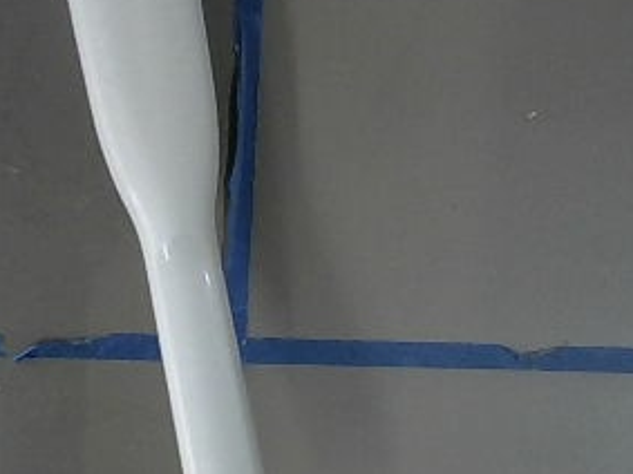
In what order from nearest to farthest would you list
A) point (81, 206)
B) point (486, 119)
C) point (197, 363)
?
point (197, 363) < point (81, 206) < point (486, 119)

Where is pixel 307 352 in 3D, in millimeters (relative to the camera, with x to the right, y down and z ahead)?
(-3, 44, 399)

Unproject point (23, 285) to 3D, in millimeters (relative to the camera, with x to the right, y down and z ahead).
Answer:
(-109, 17, 378)

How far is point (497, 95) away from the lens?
40.7 centimetres

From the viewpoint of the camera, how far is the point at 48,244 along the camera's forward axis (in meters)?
0.379

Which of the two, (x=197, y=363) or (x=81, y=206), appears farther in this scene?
(x=81, y=206)

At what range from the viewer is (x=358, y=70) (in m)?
0.396

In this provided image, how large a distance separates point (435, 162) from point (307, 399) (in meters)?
0.102

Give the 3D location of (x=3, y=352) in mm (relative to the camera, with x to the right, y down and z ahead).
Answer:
(-117, 43, 378)

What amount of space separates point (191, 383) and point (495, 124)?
0.530 ft

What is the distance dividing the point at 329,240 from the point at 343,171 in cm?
2.6

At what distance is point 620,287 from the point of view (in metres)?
0.423

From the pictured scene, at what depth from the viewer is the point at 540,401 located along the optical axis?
42.0 centimetres

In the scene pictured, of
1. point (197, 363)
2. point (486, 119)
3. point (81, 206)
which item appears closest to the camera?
point (197, 363)

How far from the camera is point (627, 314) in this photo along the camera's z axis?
42.4 centimetres

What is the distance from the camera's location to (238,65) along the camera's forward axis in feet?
1.270

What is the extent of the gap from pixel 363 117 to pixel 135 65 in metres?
0.102

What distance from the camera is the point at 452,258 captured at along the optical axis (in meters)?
0.409

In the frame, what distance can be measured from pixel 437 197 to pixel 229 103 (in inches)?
3.41

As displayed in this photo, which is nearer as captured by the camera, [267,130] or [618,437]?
[267,130]

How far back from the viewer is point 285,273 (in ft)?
1.299

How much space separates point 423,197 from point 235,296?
80 millimetres
